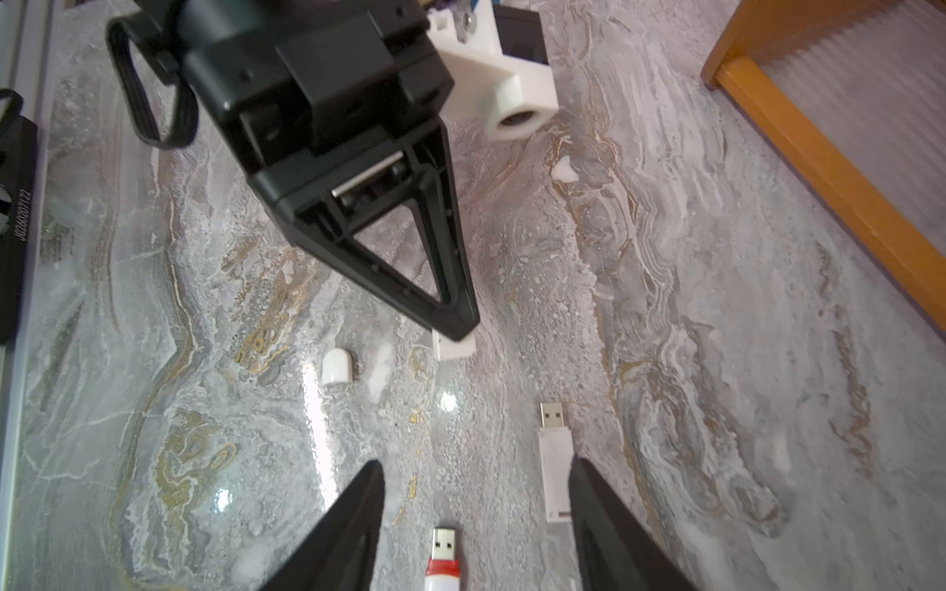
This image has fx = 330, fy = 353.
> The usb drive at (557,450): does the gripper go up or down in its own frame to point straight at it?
down
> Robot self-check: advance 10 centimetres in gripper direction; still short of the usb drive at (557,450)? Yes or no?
No.
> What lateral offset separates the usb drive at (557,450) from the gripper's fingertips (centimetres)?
right 4.3
